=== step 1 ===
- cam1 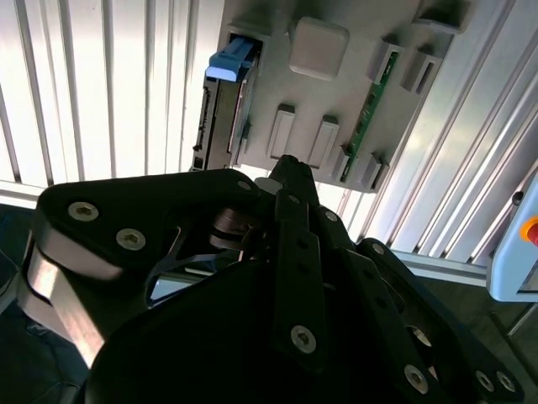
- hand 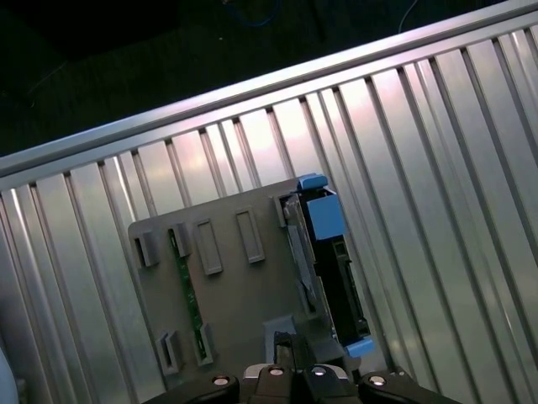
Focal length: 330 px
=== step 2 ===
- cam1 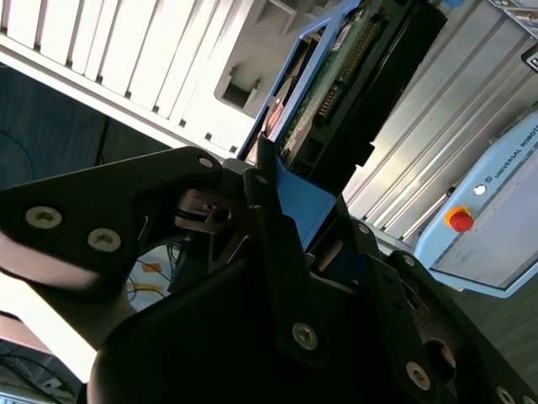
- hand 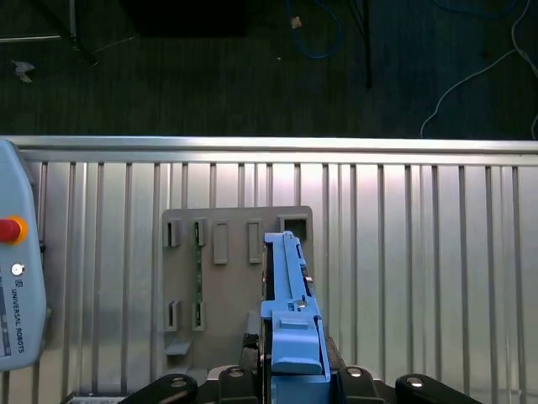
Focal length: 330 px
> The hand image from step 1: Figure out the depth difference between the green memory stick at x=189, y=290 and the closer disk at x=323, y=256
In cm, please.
About 12.9 centimeters
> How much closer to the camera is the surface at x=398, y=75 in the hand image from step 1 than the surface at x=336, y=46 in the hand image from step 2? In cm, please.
93.2 centimeters
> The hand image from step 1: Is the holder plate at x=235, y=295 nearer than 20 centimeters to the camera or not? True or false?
False
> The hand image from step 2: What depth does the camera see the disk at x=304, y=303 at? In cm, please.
About 14.2 centimeters
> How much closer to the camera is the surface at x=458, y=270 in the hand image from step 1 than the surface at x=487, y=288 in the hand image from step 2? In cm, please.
10.1 centimeters
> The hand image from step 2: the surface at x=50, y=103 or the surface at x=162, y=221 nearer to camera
The surface at x=162, y=221
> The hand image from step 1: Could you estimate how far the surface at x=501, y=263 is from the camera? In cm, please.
About 37.2 centimeters
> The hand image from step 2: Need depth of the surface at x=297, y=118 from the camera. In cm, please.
About 129.7 centimeters
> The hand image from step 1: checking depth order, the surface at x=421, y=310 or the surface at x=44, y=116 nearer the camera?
The surface at x=421, y=310
